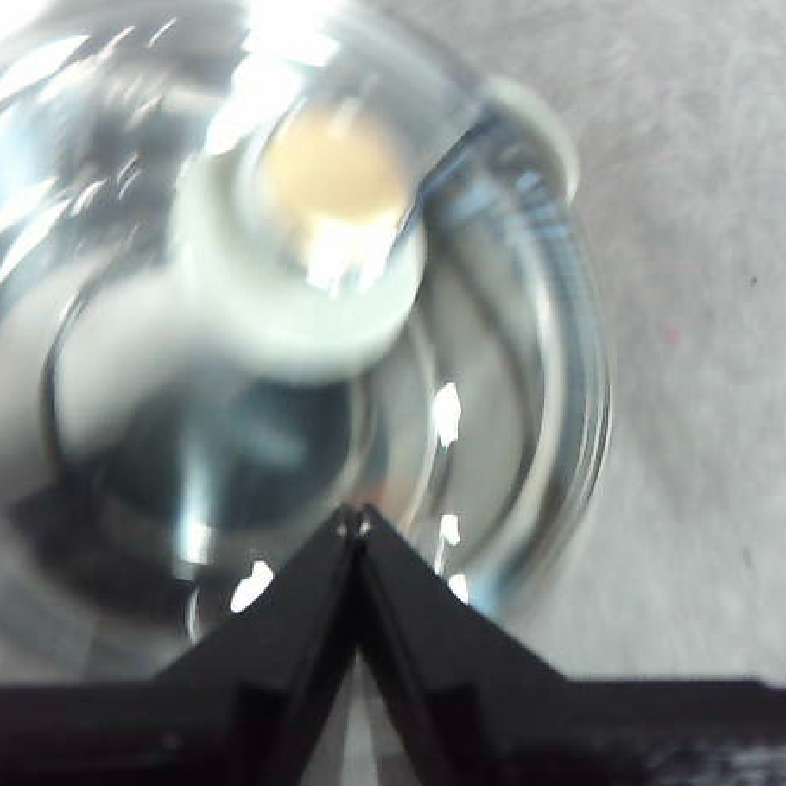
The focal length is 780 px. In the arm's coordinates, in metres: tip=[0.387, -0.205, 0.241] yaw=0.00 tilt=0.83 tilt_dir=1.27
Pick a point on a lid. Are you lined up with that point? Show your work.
Lid: pixel (40, 384)
Going straight down, the gripper lands at: (187, 651)
Gap right in the image ≈ -0.069 m
Gap up in the image ≈ 0.084 m
Image right, in the arm's axes = (cos(yaw), sin(yaw)) = (cos(0.00), sin(0.00)) = (1.000, 0.000)
Image up, in the arm's axes = (-sin(yaw), cos(yaw)) = (0.000, 1.000)
Move = gap right × image right + gap up × image up = -0.069 × (1.000, 0.000) + 0.084 × (0.000, 1.000) = (-0.069, 0.084) m
New position = tip + move = (0.387, -0.205) + (-0.069, 0.084) = (0.318, -0.121) m
Length of the move = √((-0.069)² + 0.084²) = 0.109 m
Lined up (within 0.02 m)? 0.109 ≥ 0.02, so no
